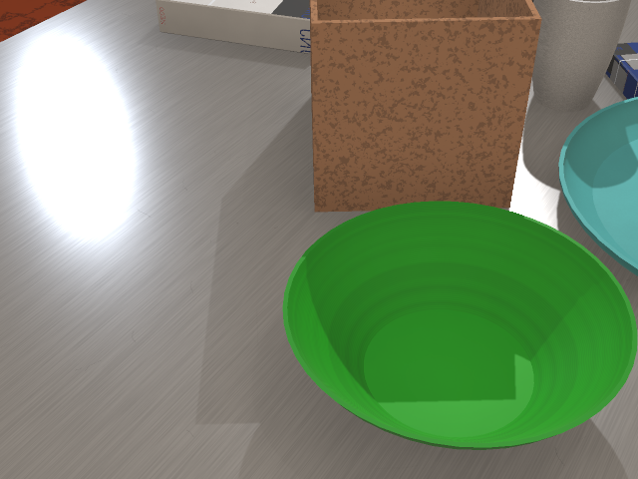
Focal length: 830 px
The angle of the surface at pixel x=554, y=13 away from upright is 2 degrees.
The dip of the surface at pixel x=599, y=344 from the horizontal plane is 51 degrees.
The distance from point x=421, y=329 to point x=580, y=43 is 20.3 cm.
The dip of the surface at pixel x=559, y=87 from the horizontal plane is 78 degrees.
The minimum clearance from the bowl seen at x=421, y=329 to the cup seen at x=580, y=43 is 14.9 cm.
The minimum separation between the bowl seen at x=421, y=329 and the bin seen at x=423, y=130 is 4.4 cm.
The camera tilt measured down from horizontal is 39 degrees.
